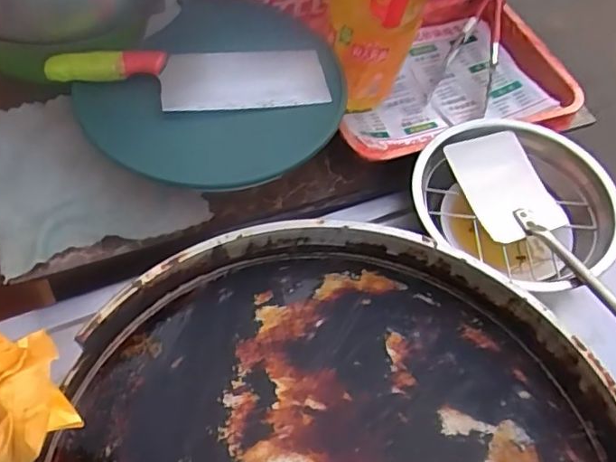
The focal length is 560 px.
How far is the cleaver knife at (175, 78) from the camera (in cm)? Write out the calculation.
Opposite edges: (50, 81), (325, 81)
True size parallel to the image plane ~ 30.3 cm
Apparent size = 325 - 50 = 275 px
Distance = focal length * true size / apparent size = 560 * 30.3 / 275 = 61.7 cm
